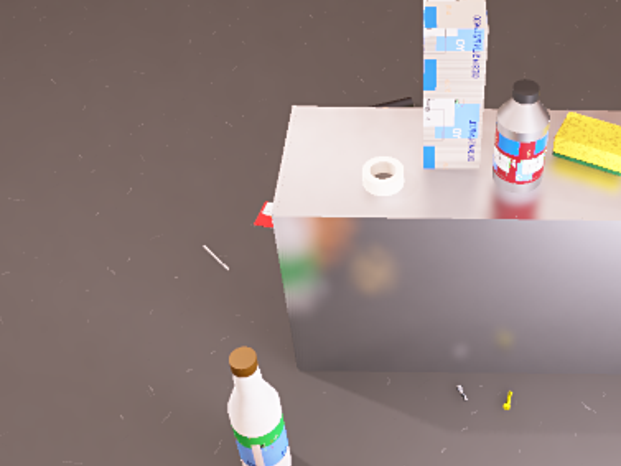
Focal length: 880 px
Guess how far the sponge at (595, 144) is from the lens. Measure in inches.
Close to 40.6 inches.
Let me know the depth of the bottle at (256, 415). Measure in inches.
Around 41.1 inches.
If I'm looking through this camera, how far away is point (425, 196)? Measure in inches.
Roughly 40.9 inches.
